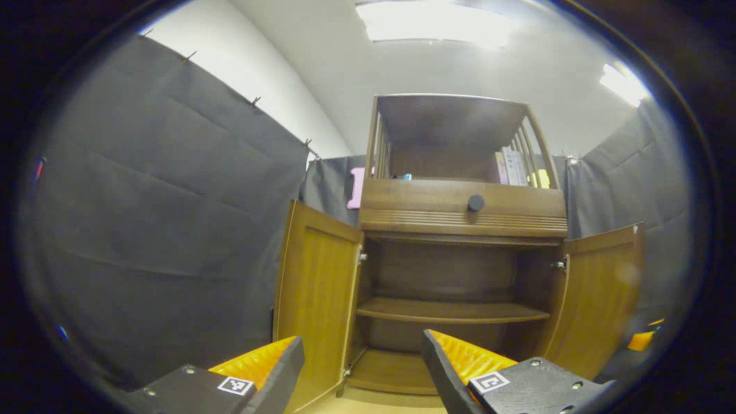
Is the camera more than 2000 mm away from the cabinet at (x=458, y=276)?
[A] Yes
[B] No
B
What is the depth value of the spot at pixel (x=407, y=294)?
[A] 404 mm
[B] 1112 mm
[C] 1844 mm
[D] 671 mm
D
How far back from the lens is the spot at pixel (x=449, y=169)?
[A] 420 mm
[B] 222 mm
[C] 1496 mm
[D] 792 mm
D
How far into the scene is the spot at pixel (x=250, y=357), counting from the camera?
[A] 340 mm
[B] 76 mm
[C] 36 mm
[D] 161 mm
B
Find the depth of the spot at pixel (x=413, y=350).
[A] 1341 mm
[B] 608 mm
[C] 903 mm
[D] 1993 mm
B
